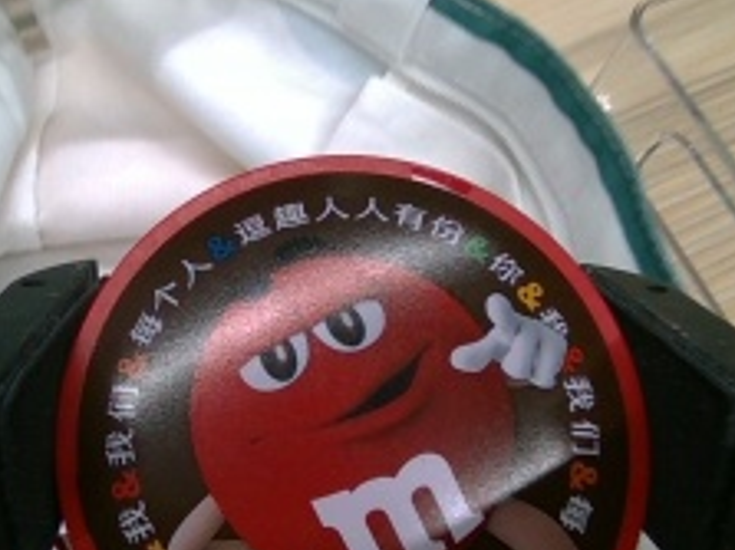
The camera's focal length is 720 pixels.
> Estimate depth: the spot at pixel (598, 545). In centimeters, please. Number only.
8.1
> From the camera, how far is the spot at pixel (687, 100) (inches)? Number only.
12.0
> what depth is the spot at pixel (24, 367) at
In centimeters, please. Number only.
7.2
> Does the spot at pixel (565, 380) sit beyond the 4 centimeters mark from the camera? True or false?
true
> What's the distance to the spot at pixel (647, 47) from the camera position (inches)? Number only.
12.3
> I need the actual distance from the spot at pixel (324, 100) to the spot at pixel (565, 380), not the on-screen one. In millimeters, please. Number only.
163
